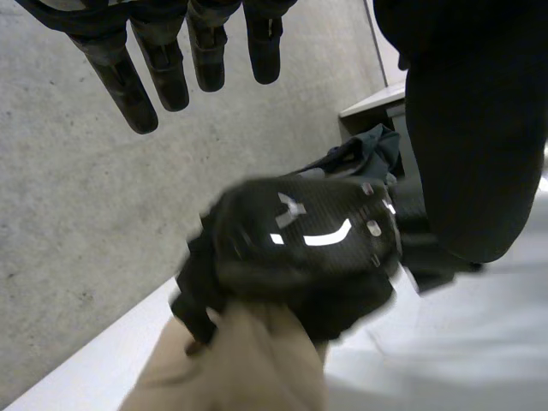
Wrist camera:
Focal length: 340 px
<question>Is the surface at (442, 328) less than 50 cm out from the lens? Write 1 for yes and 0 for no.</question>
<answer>1</answer>
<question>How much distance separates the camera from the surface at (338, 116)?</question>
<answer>169.4 cm.</answer>
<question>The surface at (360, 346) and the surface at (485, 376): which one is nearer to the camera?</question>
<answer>The surface at (485, 376).</answer>
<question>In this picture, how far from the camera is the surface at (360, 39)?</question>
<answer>218.6 cm.</answer>
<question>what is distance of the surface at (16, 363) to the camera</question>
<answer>50.9 cm.</answer>
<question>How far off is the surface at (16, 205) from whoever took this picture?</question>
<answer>53.7 cm.</answer>
